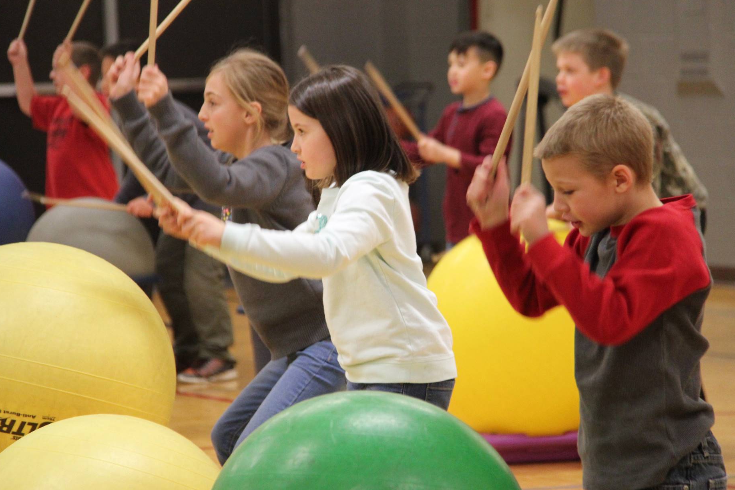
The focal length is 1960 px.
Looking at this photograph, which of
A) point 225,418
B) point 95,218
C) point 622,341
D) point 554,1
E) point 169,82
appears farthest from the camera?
point 169,82

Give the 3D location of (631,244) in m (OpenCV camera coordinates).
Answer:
(0.48, 0.00, 3.56)

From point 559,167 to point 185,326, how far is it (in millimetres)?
7142

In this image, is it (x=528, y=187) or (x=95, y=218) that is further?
(x=95, y=218)

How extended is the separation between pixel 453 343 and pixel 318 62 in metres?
10.2

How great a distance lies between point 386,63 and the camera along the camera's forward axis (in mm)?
17915

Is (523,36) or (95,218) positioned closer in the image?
(95,218)

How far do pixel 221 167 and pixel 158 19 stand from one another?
11.0m

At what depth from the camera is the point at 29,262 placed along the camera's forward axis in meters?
6.03

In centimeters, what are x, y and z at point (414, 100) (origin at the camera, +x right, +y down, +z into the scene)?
(42, -130, 1764)

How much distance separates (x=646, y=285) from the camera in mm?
3425

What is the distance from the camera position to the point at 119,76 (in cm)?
592

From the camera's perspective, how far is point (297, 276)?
457 cm

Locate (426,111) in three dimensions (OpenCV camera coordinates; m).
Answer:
(0.54, -1.22, 17.96)

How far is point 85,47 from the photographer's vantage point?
477 inches

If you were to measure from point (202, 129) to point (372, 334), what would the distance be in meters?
3.96

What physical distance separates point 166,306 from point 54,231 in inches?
46.4

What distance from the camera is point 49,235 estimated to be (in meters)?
9.66

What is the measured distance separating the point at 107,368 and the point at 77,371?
97 mm

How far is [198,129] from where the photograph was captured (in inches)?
320

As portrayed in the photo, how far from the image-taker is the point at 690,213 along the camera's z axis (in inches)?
148

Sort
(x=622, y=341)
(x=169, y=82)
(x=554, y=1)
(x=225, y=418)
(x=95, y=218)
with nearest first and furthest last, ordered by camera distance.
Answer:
(x=622, y=341)
(x=554, y=1)
(x=225, y=418)
(x=95, y=218)
(x=169, y=82)

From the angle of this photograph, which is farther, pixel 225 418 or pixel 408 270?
pixel 225 418
